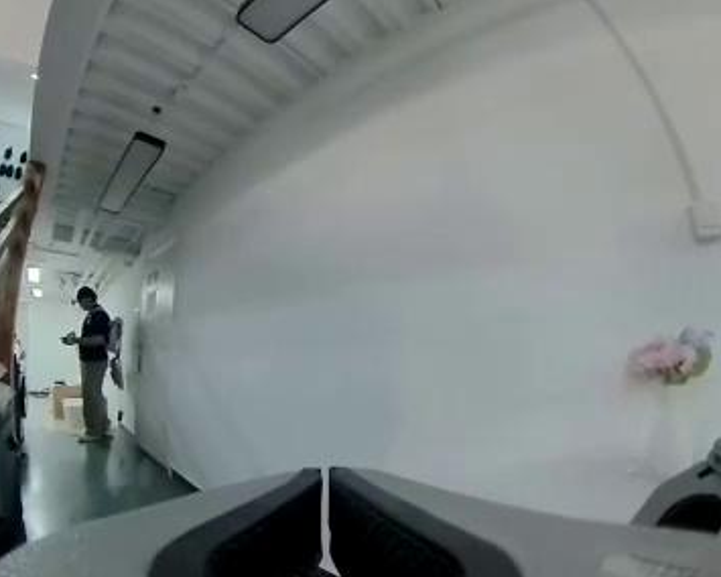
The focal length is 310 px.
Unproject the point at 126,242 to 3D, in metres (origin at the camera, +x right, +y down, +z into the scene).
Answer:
(-3.179, -0.693, 3.545)

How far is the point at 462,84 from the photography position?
109.7 cm

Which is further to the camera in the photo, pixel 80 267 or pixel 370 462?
pixel 80 267

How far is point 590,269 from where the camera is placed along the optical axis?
0.757 metres

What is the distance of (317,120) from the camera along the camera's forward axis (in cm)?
159.2

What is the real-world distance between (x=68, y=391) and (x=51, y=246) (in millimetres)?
2657

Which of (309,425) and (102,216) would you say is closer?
(309,425)

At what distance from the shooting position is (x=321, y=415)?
3.966ft

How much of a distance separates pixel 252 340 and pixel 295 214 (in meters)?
0.714

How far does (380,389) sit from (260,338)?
0.774 metres

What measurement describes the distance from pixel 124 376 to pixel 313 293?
3665mm

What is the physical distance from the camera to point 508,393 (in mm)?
819

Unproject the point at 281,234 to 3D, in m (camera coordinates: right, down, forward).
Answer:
(-0.417, -0.291, 1.591)

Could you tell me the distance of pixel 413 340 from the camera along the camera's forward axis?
40.85 inches

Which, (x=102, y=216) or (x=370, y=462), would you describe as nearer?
(x=370, y=462)

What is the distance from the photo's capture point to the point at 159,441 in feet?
7.516

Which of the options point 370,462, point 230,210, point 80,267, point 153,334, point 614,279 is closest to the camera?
point 614,279

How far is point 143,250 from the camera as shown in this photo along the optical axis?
3435 mm

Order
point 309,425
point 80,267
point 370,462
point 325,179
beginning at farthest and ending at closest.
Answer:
point 80,267
point 325,179
point 309,425
point 370,462

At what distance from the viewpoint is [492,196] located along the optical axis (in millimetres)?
964

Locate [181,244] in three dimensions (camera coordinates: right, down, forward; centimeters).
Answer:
(-160.0, -42.1, 250.6)

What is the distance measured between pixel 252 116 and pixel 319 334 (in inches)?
65.18

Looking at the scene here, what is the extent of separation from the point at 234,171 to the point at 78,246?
10.140 ft
